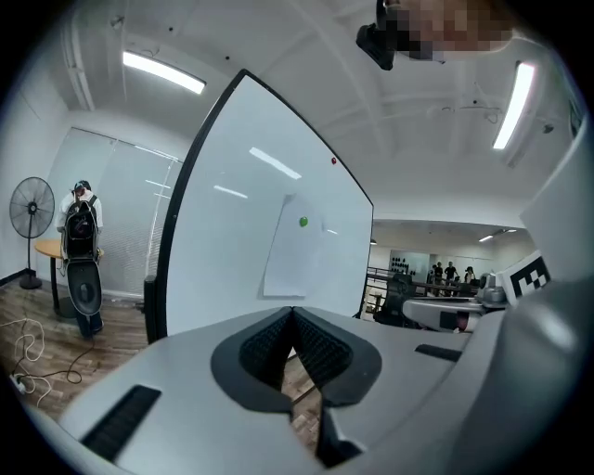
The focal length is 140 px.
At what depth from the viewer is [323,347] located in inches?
2.68

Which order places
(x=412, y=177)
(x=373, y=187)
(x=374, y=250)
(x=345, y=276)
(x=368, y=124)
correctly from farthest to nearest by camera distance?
(x=374, y=250) > (x=373, y=187) > (x=412, y=177) > (x=368, y=124) > (x=345, y=276)

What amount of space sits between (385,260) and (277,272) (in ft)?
21.004

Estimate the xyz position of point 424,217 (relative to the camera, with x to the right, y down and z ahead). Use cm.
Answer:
(258.2, -39.5, 224.7)

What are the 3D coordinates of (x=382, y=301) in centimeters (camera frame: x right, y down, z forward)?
(163.2, 124.0, 228.5)

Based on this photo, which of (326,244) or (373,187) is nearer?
(326,244)

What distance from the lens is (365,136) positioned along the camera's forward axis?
7.361 feet

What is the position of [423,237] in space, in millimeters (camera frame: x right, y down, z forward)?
(4916, 38, 4353)

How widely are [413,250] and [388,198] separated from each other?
3428 millimetres

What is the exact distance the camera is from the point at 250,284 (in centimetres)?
31.0

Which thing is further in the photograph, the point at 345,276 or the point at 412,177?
the point at 412,177

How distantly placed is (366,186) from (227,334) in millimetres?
3828

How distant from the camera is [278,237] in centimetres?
37.2

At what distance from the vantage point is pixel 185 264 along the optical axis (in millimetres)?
210

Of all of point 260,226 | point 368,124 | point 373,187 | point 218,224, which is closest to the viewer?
point 218,224

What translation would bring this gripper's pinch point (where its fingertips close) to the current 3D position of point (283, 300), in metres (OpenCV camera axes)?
(-0.047, 0.132, 0.278)

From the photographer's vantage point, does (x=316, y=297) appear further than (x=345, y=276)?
No

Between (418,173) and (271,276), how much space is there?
11.422 ft

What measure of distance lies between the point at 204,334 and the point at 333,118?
3105 mm

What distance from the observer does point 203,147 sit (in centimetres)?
21.9

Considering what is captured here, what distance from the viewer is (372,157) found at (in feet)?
8.892

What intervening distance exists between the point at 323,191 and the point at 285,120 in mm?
282

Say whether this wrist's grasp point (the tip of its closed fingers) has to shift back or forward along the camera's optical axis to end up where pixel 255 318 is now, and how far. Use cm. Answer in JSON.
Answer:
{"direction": "back", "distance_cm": 2.9}

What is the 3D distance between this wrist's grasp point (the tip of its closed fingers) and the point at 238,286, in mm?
233

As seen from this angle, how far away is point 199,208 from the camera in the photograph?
22.7cm

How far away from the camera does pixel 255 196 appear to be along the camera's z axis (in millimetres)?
315

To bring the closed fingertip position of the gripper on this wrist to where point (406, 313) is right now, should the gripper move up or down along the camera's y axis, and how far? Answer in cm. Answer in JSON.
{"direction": "down", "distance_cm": 4.3}
